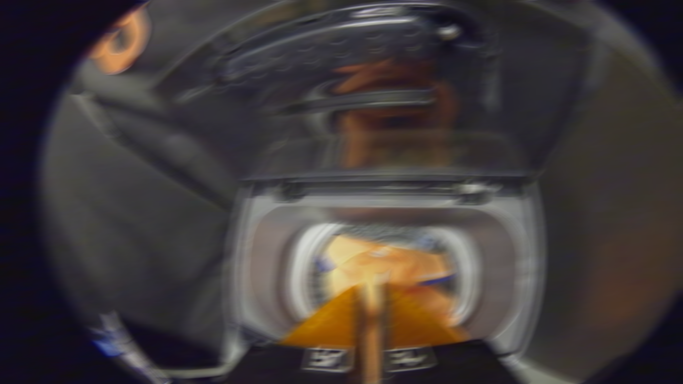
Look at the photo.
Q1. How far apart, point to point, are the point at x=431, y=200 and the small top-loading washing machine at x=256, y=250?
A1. They're about 24.1 centimeters apart.

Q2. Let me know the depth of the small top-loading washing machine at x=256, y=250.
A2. 29.1 centimeters or so.

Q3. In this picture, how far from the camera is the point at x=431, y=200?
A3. Close to 22.0 centimeters.

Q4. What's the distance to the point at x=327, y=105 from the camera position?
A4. It's 15.5 centimeters away.

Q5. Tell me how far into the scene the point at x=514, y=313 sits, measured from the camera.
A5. Close to 13.8 centimeters.

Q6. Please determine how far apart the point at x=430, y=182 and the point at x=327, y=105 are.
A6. About 13.6 centimeters, straight-line.

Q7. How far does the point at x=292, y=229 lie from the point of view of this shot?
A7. The camera is 33.7 centimeters from the point at x=292, y=229.

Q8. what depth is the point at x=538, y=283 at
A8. I'd say 13.5 centimeters.

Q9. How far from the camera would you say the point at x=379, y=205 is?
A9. I'd say 24.6 centimeters.

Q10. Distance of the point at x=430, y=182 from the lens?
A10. I'd say 21.8 centimeters.

